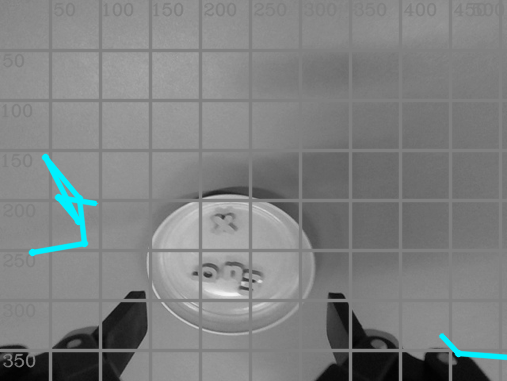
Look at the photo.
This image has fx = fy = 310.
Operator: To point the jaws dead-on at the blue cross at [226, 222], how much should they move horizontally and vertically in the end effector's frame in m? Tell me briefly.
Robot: Translate 0.025 m left and 0.011 m up.
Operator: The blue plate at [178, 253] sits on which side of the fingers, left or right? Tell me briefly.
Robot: My answer: left.
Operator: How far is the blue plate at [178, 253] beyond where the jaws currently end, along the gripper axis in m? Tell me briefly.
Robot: Something like 0.215 m.
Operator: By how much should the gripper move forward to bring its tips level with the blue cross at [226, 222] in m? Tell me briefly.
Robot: Roughly 0.200 m ahead of the tips.
